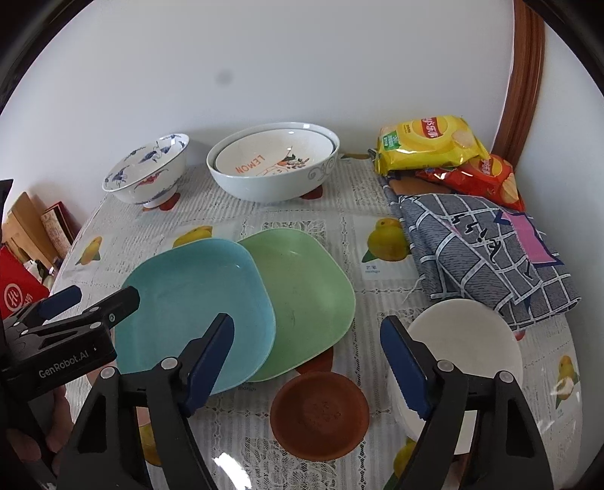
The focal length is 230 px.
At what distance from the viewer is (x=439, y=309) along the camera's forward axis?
0.509ft

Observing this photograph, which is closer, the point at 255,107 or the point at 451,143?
the point at 451,143

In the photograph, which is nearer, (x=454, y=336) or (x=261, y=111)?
(x=454, y=336)

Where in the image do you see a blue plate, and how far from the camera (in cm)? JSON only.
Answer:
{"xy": [196, 302], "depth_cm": 19.3}

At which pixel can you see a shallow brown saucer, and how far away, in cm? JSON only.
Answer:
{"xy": [319, 415], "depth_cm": 15.3}

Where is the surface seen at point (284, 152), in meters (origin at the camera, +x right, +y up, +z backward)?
(-0.040, 0.186, -0.380)

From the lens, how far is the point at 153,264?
0.627 ft

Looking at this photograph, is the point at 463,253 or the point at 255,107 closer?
the point at 463,253

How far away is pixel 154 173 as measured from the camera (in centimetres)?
27.0

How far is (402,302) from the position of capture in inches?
8.70

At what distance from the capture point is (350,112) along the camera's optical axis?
1.224ft

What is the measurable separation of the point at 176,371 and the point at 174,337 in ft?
0.437

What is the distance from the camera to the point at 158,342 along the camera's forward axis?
0.168 metres

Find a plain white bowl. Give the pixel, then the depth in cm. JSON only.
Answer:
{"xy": [464, 354], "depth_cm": 15.6}

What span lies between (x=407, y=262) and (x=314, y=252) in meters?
0.111

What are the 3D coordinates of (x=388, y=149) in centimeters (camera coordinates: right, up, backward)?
(12.4, 16.5, -31.2)

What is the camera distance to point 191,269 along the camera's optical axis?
0.671ft

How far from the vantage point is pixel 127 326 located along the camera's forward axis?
0.513 ft

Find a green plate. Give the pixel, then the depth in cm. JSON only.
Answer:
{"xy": [306, 294], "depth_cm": 23.3}

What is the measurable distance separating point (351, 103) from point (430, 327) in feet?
1.299

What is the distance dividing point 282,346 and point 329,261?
0.302 ft
